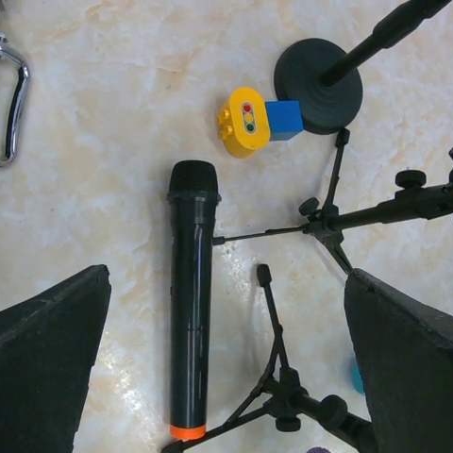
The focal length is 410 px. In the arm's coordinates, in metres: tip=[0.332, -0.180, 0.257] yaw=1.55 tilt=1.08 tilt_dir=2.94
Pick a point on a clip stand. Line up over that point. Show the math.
Clip stand: at (290, 403)
Where the gripper would land: (138, 291)
Gap right in the picture ≈ 0.118 m
Gap up in the picture ≈ -0.092 m
Picture right, in the arm's axes = (cos(yaw), sin(yaw)) = (cos(1.55), sin(1.55)) = (0.021, 1.000)
Picture up, in the arm's axes = (-sin(yaw), cos(yaw)) = (-1.000, 0.021)
Move = gap right × picture right + gap up × picture up = 0.118 × (0.021, 1.000) + (-0.092) × (-1.000, 0.021) = (0.094, 0.116) m
Target = tip + move = (0.332, -0.180) + (0.094, 0.116) = (0.426, -0.064) m
Length of the move = √(0.094² + 0.116²) = 0.149 m
Lined up before moving (within 0.02 m)? 0.149 ≥ 0.02, so no
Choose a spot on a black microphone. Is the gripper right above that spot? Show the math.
Black microphone: at (192, 198)
Where the gripper would land: (138, 291)
Gap right in the picture ≈ 0.036 m
Gap up in the picture ≈ 0.079 m
Picture right, in the arm's axes = (cos(yaw), sin(yaw)) = (cos(1.55), sin(1.55)) = (0.021, 1.000)
Picture up, in the arm's axes = (-sin(yaw), cos(yaw)) = (-1.000, 0.021)
Move = gap right × picture right + gap up × picture up = 0.036 × (0.021, 1.000) + 0.079 × (-1.000, 0.021) = (-0.078, 0.038) m
Target = tip + move = (0.332, -0.180) + (-0.078, 0.038) = (0.254, -0.142) m
Length of the move = √((-0.078)² + 0.038²) = 0.087 m
Lined up (within 0.02 m)? 0.087 ≥ 0.02, so no
